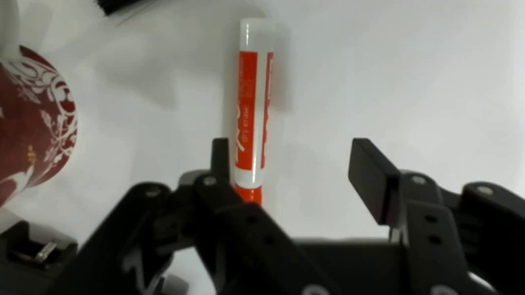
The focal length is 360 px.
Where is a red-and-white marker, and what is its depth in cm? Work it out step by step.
Location: (254, 103)
Edge pixels: (237, 110), (267, 111)
Size in pixels = √((267 − 237)² + (111 − 110)²) = 30 px
Physical size ≈ 1.6 cm
Depth = focal length × physical size ÷ size in pixels = 360 × 1.6 ÷ 30 = 19.2 cm
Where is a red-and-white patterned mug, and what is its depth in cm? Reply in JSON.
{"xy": [18, 123], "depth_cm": 16.1}
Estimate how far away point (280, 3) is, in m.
0.195
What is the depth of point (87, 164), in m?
0.220
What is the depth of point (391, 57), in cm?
19.8
